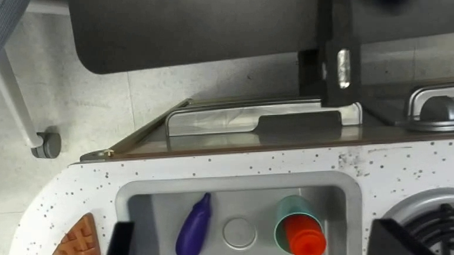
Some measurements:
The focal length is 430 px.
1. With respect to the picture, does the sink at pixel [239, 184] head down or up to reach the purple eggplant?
Down.
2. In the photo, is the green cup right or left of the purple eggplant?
Right.
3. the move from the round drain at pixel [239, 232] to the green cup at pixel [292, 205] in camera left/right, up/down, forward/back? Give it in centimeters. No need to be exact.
5 cm to the right / 4 cm up / 6 cm back.
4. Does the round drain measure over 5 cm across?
No.
